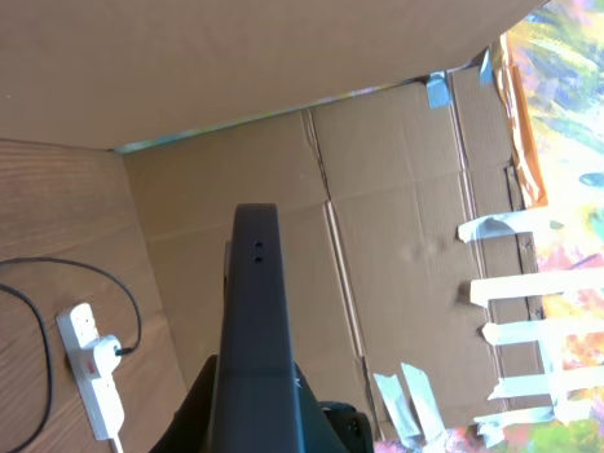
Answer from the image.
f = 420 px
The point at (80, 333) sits 58.7 cm from the camera.
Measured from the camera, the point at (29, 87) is 39.6 cm away.
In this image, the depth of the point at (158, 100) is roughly 57.2 cm.
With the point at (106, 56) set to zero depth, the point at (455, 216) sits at 58.6 cm.
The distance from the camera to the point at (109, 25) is 32.0 cm.
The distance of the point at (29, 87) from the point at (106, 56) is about 9.5 cm.
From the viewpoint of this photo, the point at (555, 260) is 98.0 cm away.
